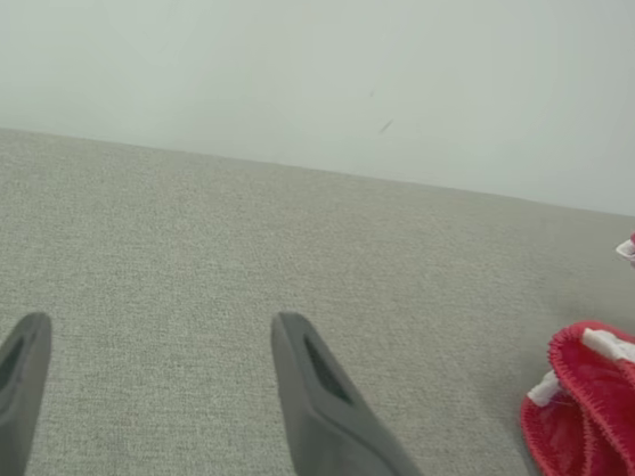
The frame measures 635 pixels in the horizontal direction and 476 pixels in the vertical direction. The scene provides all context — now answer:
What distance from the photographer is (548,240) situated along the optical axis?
0.516 meters

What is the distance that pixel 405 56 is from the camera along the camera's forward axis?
2.164 ft

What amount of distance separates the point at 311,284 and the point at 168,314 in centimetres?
9.5

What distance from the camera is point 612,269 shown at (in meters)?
0.510

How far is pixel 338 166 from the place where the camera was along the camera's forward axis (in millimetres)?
713

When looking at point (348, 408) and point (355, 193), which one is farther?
point (355, 193)

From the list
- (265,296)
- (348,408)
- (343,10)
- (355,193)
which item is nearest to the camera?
(348,408)

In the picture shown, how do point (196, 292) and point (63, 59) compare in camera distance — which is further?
point (63, 59)

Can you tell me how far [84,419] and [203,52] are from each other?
459mm

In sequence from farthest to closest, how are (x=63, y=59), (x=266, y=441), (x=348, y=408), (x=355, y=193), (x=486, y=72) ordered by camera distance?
(x=486, y=72), (x=63, y=59), (x=355, y=193), (x=266, y=441), (x=348, y=408)

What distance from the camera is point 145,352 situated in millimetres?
253

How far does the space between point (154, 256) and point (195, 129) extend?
34.6cm

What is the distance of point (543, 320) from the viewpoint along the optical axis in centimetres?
39.6

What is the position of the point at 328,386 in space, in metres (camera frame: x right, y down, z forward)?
(0.002, 0.023, 0.089)

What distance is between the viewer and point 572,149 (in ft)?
2.632

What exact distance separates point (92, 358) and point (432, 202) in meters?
0.347

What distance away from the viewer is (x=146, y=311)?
274 millimetres

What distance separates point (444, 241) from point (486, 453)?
18.7cm

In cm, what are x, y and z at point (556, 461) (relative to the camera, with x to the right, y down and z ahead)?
(10.7, 10.3, 28.7)

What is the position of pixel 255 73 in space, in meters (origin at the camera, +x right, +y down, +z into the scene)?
(-0.066, -0.177, 0.615)

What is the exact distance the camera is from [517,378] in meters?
0.337

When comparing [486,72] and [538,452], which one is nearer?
[538,452]

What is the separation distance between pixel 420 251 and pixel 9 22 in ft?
1.429
